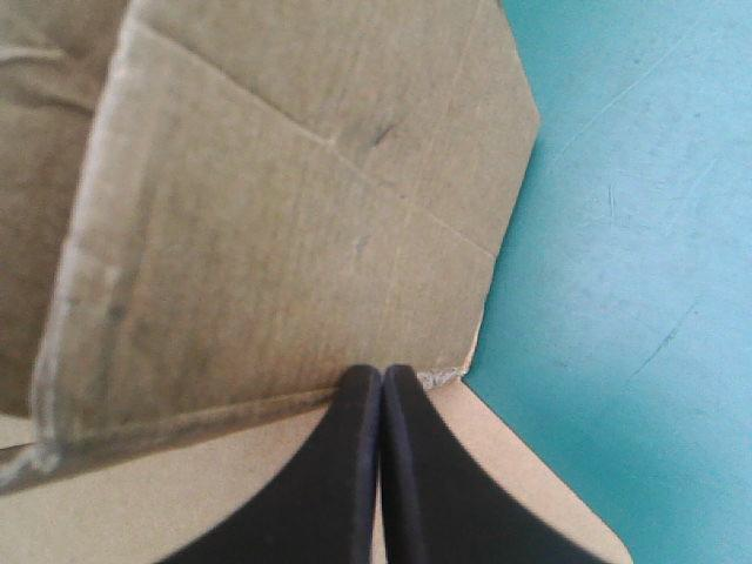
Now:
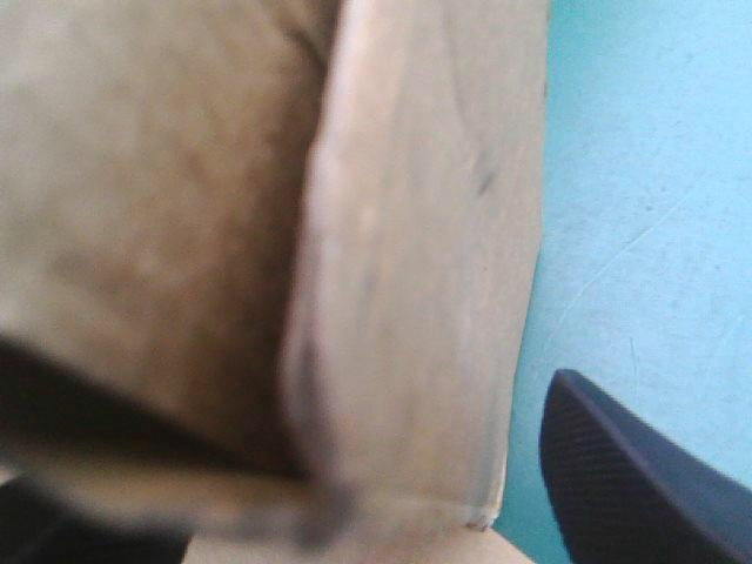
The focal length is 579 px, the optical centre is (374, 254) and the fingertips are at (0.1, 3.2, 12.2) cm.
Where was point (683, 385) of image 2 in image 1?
[652, 226]
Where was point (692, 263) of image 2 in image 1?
[673, 113]
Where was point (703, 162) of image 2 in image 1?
[694, 11]
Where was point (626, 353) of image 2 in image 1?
[604, 199]
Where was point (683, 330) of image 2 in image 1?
[658, 176]
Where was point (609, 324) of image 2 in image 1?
[590, 174]
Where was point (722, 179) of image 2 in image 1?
[711, 27]
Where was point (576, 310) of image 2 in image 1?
[561, 162]
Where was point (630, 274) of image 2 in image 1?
[613, 126]
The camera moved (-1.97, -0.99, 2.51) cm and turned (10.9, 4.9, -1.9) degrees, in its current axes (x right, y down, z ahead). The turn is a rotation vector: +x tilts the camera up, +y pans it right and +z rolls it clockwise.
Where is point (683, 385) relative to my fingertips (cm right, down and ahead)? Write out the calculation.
Same point in image 1: (652, 226)
Lens distortion: small
Without the rotation = (652, 226) rotated by (-10.9, -4.9, 1.9) degrees = (595, 344)
Disparity in x = 595 - 683 = -88 px
Pixels from centre = 595 - 374 = 221 px
Depth = (focal length * move right - pixels from centre * move ahead) / disparity = (579 * (-1.97) - 221 * 2.51) / (-88) = (-1140.63 - 554.71) / (-88) = -1695.34 / (-88) = 19.3 cm
Right of the camera = (x - centre x) * depth / focal length = (683 - 374) * 19.3 / 579 = 10.3 cm
Down from the camera = (y - centre y) * depth / focal length = (385 - 254) * 19.3 / 579 = 4.4 cm
Offset = (right, down, depth) - fingertips = (10.3, 4.4, 19.3) - (0.1, 3.2, 12.2) = (10.2, 1.2, 7.1) cm
Is that point where the fingertips would close? no
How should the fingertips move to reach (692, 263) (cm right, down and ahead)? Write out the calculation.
Same point in image 1: (673, 113)
Lens distortion: small
Without the rotation = (673, 113) rotated by (-10.9, -4.9, 1.9) degrees = (609, 238)
Disparity in x = 609 - 692 = -83 px
Pixels from centre = 609 - 374 = 235 px
Depth = (focal length * move right - pixels from centre * move ahead) / disparity = (579 * (-1.97) - 235 * 2.51) / (-83) = (-1140.63 - 589.85) / (-83) = -1730.48 / (-83) = 20.8 cm
Right of the camera = (x - centre x) * depth / focal length = (692 - 374) * 20.8 / 579 = 11.4 cm
Down from the camera = (y - centre y) * depth / focal length = (263 - 254) * 20.8 / 579 = 0.3 cm
Offset = (right, down, depth) - fingertips = (11.4, 0.3, 20.8) - (0.1, 3.2, 12.2) = (11.3, -2.9, 8.6) cm
Is that point where the fingertips would close? no
